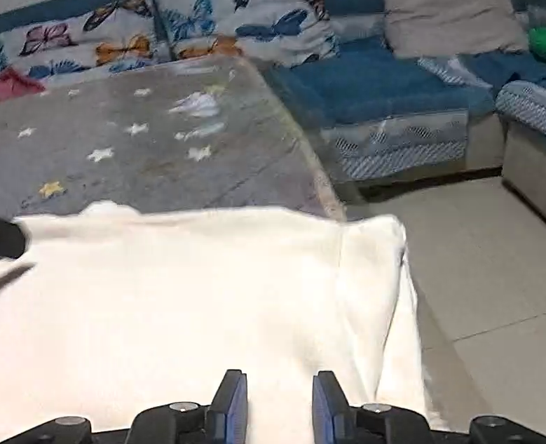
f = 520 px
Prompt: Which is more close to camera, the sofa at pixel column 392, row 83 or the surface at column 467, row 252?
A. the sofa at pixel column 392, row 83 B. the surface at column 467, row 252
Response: B. the surface at column 467, row 252

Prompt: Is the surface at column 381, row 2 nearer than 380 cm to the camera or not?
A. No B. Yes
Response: B. Yes

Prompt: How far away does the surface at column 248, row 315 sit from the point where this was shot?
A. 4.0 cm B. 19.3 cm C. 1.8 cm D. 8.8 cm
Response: B. 19.3 cm

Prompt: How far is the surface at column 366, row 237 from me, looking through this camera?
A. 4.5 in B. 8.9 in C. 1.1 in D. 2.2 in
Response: B. 8.9 in

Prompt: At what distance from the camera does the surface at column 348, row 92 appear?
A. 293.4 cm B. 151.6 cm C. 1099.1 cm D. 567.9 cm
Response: B. 151.6 cm

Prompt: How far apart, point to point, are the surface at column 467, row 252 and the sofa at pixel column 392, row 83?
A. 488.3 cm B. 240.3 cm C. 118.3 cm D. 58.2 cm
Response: D. 58.2 cm

